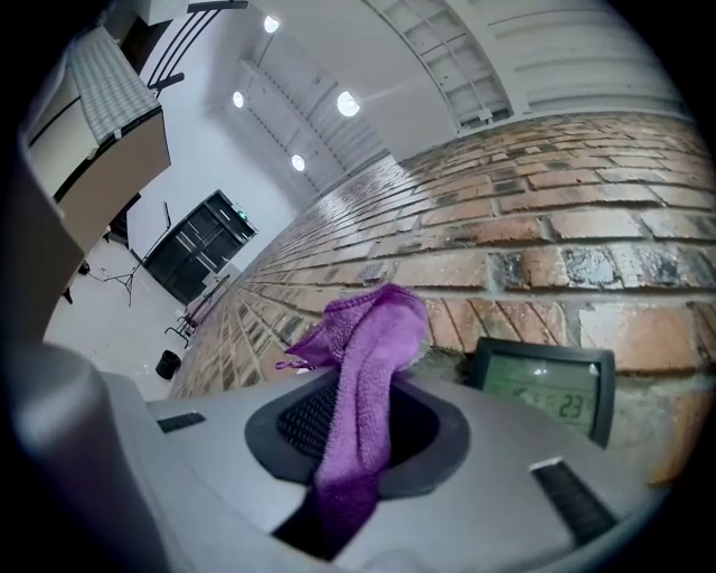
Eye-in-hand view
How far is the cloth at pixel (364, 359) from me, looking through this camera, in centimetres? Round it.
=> 9
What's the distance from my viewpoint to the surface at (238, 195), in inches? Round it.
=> 165
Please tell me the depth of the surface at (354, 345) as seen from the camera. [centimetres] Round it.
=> 9
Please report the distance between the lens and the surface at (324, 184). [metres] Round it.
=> 5.02
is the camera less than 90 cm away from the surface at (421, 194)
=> yes
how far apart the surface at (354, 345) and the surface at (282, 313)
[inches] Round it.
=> 12
